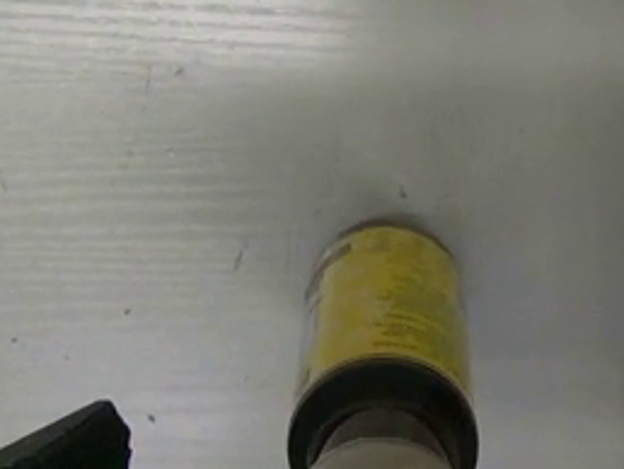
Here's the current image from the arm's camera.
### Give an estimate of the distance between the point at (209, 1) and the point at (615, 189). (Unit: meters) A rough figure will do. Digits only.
0.12

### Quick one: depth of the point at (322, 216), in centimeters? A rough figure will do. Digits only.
27

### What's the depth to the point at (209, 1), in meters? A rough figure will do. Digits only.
0.26

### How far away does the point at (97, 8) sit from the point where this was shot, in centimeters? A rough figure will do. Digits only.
26

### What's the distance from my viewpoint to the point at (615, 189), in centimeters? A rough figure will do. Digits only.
26

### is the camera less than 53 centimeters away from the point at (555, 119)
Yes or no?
Yes.

